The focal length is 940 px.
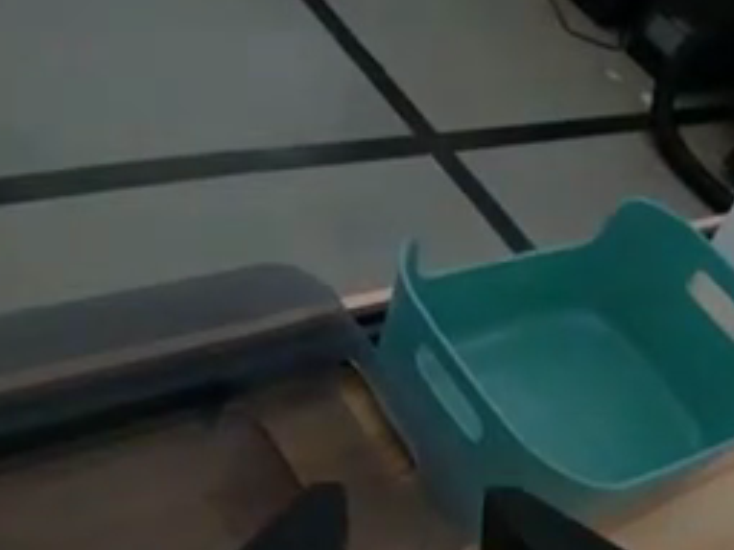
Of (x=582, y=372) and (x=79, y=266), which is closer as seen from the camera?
(x=582, y=372)

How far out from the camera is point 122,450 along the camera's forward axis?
0.377 meters

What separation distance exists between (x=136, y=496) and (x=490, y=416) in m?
0.144

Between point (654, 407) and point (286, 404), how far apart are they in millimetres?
218

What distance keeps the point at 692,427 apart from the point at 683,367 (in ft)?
0.110

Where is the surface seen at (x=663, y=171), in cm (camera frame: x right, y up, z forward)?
(81.4, 27.9, 262.3)

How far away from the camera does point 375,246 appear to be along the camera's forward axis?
1929mm

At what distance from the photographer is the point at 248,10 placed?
2457mm

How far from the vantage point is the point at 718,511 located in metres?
0.479

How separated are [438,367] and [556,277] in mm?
129

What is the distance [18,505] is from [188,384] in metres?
0.083

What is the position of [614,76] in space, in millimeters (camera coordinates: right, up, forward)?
(756, 599, 2945)

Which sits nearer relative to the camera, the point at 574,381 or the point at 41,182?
the point at 574,381

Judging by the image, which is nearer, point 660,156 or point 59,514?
point 59,514

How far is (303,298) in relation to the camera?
37.2cm

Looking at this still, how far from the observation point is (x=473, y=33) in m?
2.825

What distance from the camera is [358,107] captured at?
7.529 feet

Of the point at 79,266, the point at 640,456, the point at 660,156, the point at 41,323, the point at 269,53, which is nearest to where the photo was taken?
the point at 41,323

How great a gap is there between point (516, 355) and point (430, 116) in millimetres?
1941

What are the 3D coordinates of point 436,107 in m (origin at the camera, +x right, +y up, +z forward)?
(0.173, 0.416, 2.424)

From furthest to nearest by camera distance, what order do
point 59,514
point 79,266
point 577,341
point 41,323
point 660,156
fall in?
1. point 660,156
2. point 79,266
3. point 577,341
4. point 59,514
5. point 41,323

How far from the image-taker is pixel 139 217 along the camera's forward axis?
1.747 meters

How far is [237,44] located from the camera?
2.312 metres
